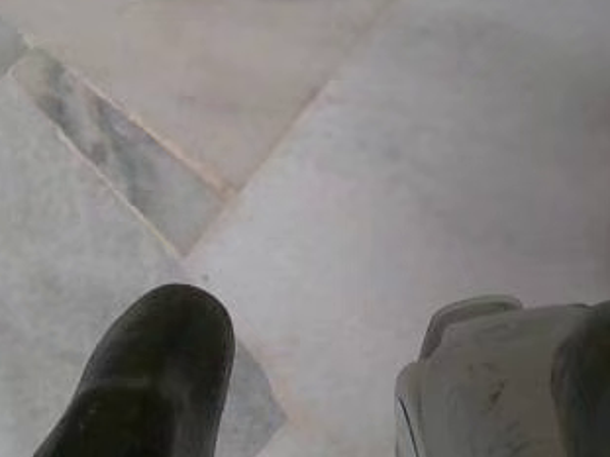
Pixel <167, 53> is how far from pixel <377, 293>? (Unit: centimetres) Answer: approx. 23.6 cm
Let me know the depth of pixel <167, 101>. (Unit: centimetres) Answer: approx. 59.0 cm
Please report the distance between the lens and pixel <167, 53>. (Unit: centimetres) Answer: approx. 60.0 cm
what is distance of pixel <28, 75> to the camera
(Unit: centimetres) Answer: approx. 60.6 cm
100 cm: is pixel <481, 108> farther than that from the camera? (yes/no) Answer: no
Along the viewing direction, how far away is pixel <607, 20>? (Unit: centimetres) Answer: approx. 57.7 cm
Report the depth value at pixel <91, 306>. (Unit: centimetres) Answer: approx. 55.2 cm
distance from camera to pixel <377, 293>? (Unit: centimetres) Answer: approx. 53.4 cm
